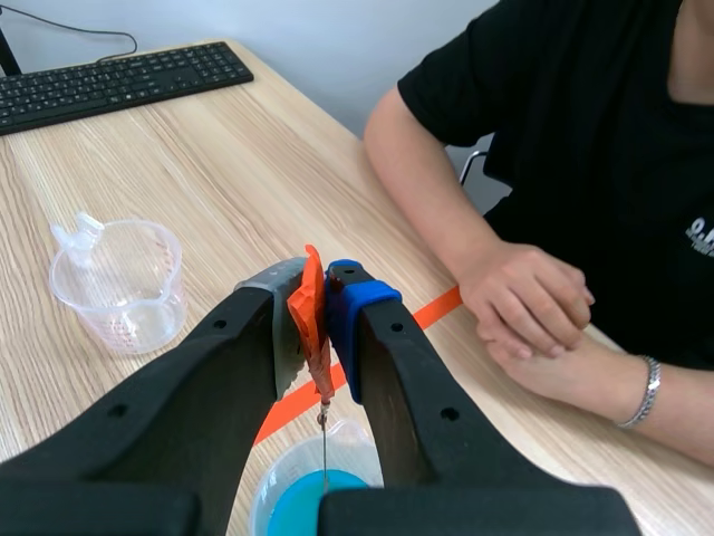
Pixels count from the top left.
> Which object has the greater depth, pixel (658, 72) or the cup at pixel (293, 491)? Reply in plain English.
Between pixel (658, 72) and the cup at pixel (293, 491), the one lying at greater depth is pixel (658, 72).
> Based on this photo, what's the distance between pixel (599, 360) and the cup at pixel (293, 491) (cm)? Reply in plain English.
distance from pixel (599, 360) to the cup at pixel (293, 491) is roughly 26.4 cm
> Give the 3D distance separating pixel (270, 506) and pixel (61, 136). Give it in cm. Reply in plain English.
Pixel (270, 506) and pixel (61, 136) are 54.4 cm apart.
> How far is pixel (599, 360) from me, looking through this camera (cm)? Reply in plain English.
Along the camera's viewing axis, pixel (599, 360) is 36.1 cm out.
